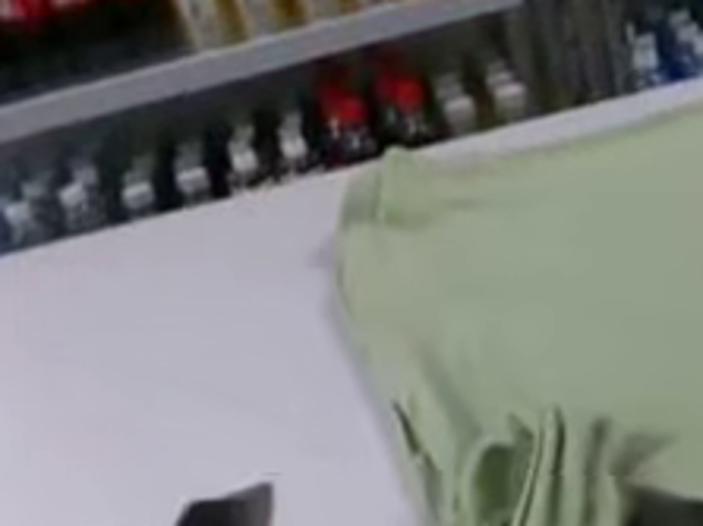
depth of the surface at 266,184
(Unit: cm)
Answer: About 134.0cm.
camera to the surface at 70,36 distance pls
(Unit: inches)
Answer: I'd estimate 50.6in.
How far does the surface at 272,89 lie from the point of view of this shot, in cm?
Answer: Estimated at 153.1cm.
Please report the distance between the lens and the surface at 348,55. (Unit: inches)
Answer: It's about 59.2in away.
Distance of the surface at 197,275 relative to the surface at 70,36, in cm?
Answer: Roughly 91.0cm in a straight line.
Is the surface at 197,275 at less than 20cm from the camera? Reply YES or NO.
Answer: NO
